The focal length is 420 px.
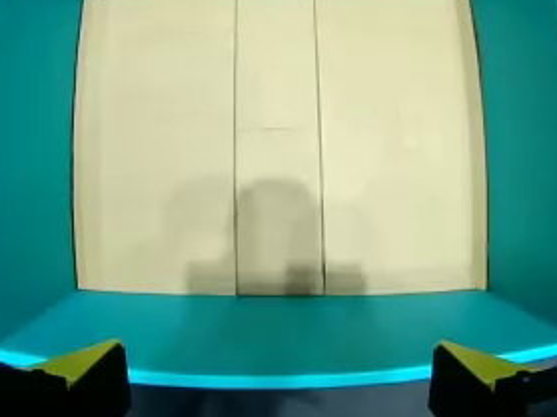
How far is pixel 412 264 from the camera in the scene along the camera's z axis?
33.2 cm

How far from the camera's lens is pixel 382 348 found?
0.23 metres

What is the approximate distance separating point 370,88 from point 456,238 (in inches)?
5.65

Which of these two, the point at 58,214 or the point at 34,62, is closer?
the point at 34,62

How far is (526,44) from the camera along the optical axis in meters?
0.25

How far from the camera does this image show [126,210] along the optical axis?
335 mm

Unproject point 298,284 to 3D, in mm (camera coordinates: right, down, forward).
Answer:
(16, 60, 333)

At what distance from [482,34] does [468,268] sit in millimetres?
203

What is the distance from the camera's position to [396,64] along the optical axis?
32.7 centimetres

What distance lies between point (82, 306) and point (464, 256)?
0.31 metres

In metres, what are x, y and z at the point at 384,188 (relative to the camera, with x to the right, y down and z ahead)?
(0.085, -0.016, 0.331)

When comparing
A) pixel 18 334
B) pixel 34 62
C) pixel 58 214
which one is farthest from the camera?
pixel 58 214

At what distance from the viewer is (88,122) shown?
332mm

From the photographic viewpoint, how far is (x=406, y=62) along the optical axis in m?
0.33

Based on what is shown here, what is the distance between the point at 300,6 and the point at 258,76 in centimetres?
7.1

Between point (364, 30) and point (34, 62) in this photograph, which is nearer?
point (34, 62)

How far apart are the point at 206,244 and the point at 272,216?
0.06 m

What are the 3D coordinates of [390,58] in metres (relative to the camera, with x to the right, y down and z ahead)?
(0.092, -0.124, 0.327)

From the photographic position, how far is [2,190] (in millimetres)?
234

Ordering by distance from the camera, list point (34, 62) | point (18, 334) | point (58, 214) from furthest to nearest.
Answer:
1. point (58, 214)
2. point (34, 62)
3. point (18, 334)

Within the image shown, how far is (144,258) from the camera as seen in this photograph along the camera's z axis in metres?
0.34

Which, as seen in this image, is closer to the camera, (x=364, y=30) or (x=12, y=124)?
(x=12, y=124)

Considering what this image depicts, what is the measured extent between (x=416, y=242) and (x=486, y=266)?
70 mm
